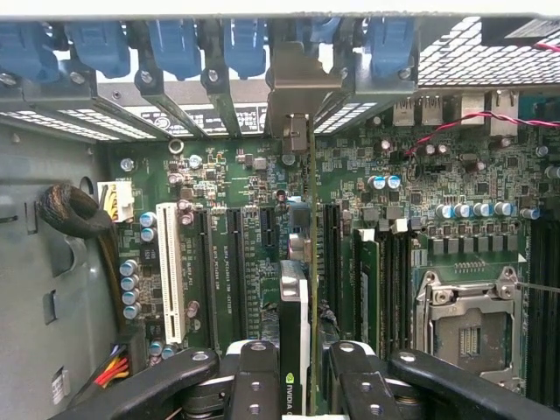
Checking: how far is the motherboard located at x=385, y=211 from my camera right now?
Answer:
Depth: 22.2 centimetres.
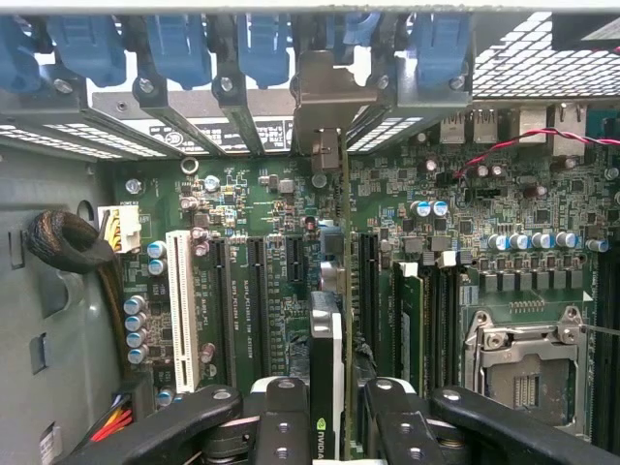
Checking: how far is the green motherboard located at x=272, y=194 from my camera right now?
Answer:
Depth: 20.8 centimetres.
